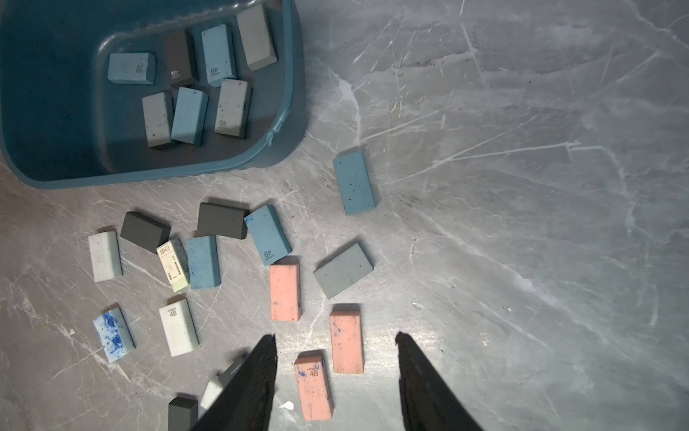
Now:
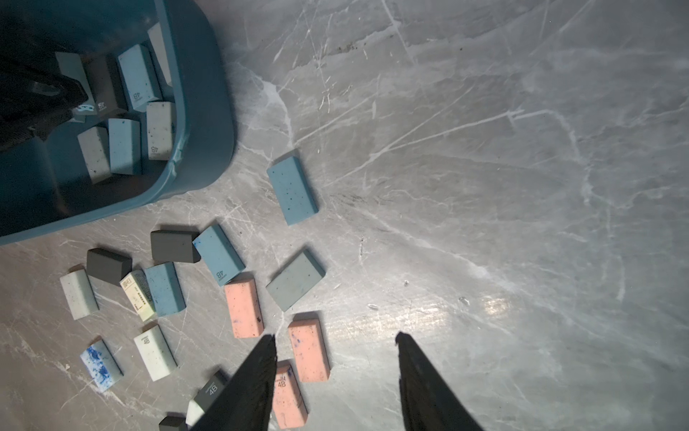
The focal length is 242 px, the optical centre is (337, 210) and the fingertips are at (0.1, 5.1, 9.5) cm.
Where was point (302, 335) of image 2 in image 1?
[344, 324]
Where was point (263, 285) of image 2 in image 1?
[308, 271]
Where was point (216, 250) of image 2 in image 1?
[268, 229]
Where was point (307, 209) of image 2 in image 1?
[369, 203]
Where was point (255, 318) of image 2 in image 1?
[296, 302]
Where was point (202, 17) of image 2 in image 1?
[297, 12]
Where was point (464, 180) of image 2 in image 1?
[519, 197]
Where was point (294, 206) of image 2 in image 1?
[355, 197]
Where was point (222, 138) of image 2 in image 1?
[297, 123]
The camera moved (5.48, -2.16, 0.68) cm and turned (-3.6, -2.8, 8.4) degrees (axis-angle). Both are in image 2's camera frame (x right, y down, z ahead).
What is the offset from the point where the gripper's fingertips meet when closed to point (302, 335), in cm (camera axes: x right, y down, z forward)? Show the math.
Match in image 1: (344, 324)
Lens distortion: small
Corrected for the turn = (344, 324) rotated by (3.6, 2.8, -8.4) degrees = (371, 303)
Shift in x = 371 - 302 = 69 px
Pixels from centre = 371 - 337 = 34 px
Depth = (focal length × move right - pixels from centre × move ahead) / shift = (242 × 5.48 - 34 × 0.68) / 69 = (1326.16 - 23.12) / 69 = 1303.04 / 69 = 18.9 cm
Right of the camera ≈ -2.7 cm
Down from the camera ≈ 9.1 cm
From the fingertips = (right, down, depth) - fingertips = (-2.7, 9.1, 18.9) - (0.1, 5.1, 9.5) = (-2.8, 4.0, 9.4) cm
Would the fingertips close on that exact spot? no
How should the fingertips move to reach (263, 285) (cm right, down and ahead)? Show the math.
Match in image 1: (308, 271)
Lens distortion: small
Corrected for the turn = (308, 271) rotated by (3.6, 2.8, -8.4) degrees = (328, 258)
Shift in x = 328 - 263 = 65 px
Pixels from centre = 328 - 337 = -9 px
Depth = (focal length × move right - pixels from centre × move ahead) / shift = (242 × 5.48 - (-9) × 0.68) / 65 = (1326.16 - (-6.12)) / 65 = 1332.28 / 65 = 20.5 cm
Right of the camera ≈ -6.3 cm
Down from the camera ≈ 6.0 cm
From the fingertips = (right, down, depth) - fingertips = (-6.3, 6.0, 20.5) - (0.1, 5.1, 9.5) = (-6.4, 0.9, 11.0) cm
Would the fingertips close on that exact spot? no
